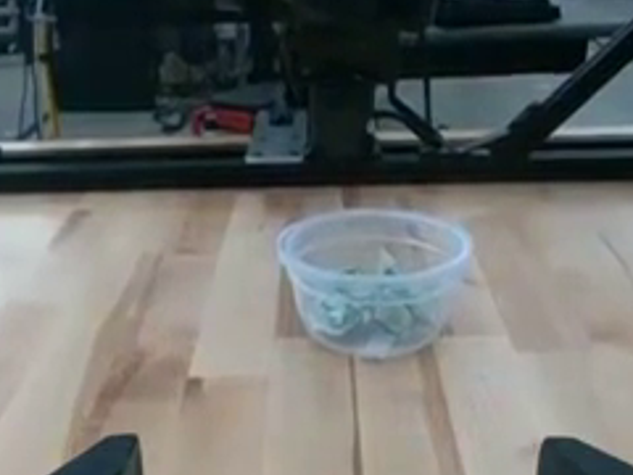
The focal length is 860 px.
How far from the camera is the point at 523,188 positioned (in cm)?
72.6

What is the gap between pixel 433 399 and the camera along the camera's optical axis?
1.389 ft

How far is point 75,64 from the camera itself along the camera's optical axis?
3.564 feet

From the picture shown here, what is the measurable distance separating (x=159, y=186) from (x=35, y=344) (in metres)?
0.286

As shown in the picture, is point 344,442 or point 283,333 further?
point 283,333

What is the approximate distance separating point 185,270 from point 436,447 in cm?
24.3

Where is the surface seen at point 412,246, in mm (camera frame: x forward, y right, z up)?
(526, 57, -7)

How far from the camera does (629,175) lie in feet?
2.455

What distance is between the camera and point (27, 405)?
0.417 metres

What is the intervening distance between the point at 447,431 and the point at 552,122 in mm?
408

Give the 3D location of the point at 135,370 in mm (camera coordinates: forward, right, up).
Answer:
(449, -97, -72)

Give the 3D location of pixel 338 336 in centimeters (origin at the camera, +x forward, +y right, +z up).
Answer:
(46.5, 1.1, -5.5)

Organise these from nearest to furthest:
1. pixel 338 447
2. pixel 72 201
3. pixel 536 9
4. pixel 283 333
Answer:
pixel 338 447 < pixel 283 333 < pixel 72 201 < pixel 536 9

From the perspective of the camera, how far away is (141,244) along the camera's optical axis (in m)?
0.616

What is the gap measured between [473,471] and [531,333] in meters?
0.137

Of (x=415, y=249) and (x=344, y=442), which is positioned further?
(x=415, y=249)

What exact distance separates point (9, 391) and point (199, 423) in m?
0.105

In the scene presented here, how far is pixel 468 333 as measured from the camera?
19.25 inches

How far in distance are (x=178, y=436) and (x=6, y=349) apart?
13.8 cm

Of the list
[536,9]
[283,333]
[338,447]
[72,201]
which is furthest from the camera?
[536,9]

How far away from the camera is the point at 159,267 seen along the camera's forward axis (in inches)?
22.63

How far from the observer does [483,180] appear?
74.3cm
